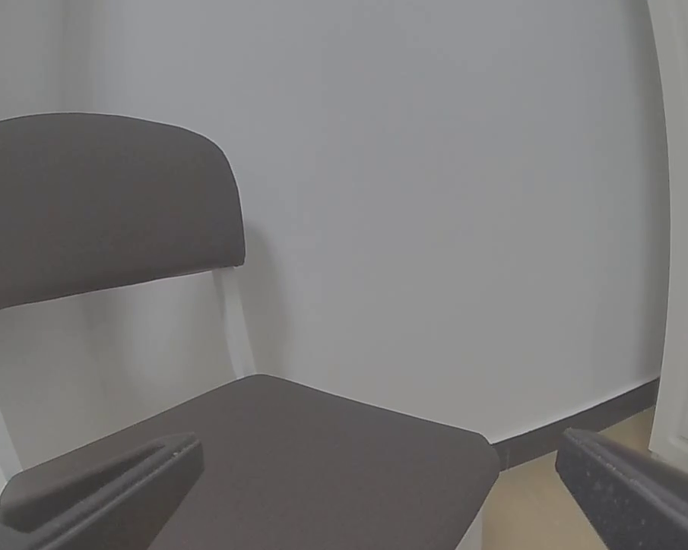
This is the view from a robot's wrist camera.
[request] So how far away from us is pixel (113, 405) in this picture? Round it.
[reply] It's 66 centimetres away.
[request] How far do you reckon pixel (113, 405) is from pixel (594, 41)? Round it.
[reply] About 126 centimetres.
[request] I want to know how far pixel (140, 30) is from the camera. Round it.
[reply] Pixel (140, 30) sits about 56 centimetres away.
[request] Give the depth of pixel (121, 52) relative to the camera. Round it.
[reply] Roughly 57 centimetres.
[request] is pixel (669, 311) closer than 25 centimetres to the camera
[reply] No.
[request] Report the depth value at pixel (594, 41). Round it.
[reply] I'd say 70 centimetres.
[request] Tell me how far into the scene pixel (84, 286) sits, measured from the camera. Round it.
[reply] Roughly 40 centimetres from the viewpoint.
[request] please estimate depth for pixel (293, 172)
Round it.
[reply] Maybe 66 centimetres.
